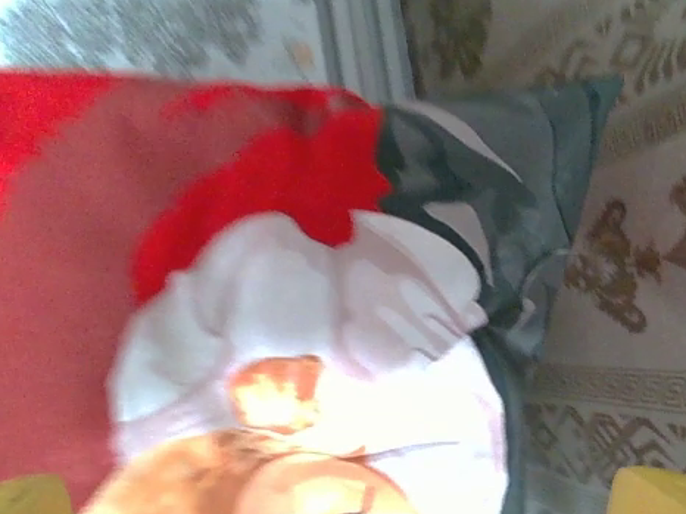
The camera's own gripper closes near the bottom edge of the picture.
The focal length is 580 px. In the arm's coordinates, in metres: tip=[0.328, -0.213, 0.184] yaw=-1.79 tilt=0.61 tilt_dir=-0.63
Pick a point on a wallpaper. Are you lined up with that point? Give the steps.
Wallpaper: pixel (672, 367)
Where the gripper would land if lowered straight down: (277, 440)
Gap right in the picture ≈ 0.127 m
Gap up in the picture ≈ 0.015 m
Picture right, in the arm's axes = (cos(yaw), sin(yaw)) = (cos(-1.79), sin(-1.79)) = (-0.217, -0.976)
Picture up, in the arm's axes = (-sin(yaw), cos(yaw)) = (0.976, -0.217)
Move = gap right · picture right + gap up · picture up = 0.127 · (-0.217, -0.976) + 0.015 · (0.976, -0.217) = (-0.013, -0.127) m
Target = tip + move = (0.328, -0.213) + (-0.013, -0.127) = (0.315, -0.340) m
Distance to move = √((-0.013)² + (-0.127)²) = 0.128 m
Lined up (within 0.02 m)? 0.128 ≥ 0.02, so no
